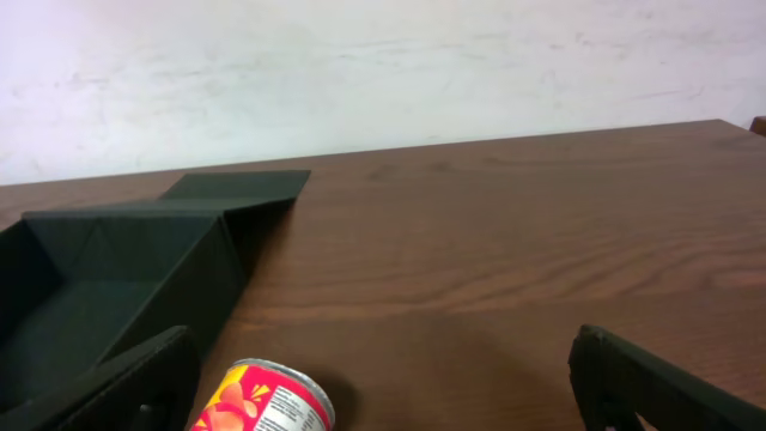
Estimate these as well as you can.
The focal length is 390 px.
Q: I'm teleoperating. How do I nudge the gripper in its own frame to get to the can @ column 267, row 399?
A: left 0.055m / down 0.090m / forward 0.063m
